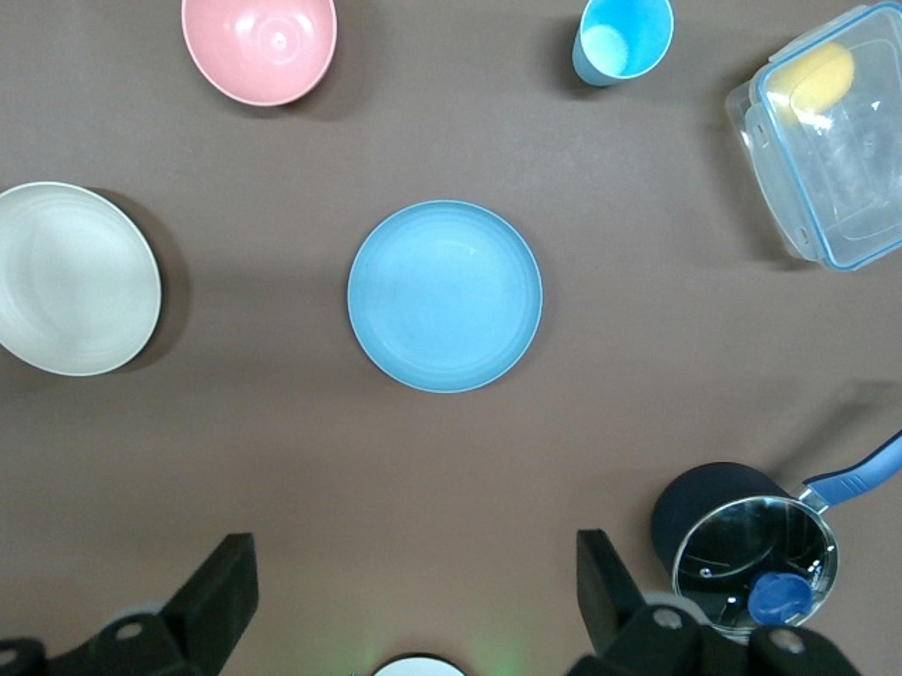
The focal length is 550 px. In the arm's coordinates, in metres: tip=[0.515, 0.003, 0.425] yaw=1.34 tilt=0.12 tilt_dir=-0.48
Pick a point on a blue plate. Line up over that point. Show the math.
Blue plate: pixel (446, 282)
Spot straight below the gripper: (451, 307)
Error right in the image ~ -0.005 m
Error up in the image ~ 0.026 m
Image right, in the arm's axes = (cos(yaw), sin(yaw)) = (cos(1.34), sin(1.34)) = (0.229, 0.973)
Image up, in the arm's axes = (-sin(yaw), cos(yaw)) = (-0.973, 0.229)
Move = error right * image right + error up * image up = -0.005 * (0.229, 0.973) + 0.026 * (-0.973, 0.229) = (-0.026, 0.001) m
New position = tip + move = (0.515, 0.003) + (-0.026, 0.001) = (0.489, 0.004) m
Distance to move = sqrt((-0.026)**2 + 0.001**2) = 0.026 m
Lined up before moving (within 0.02 m)? 0.026 >= 0.02, so no
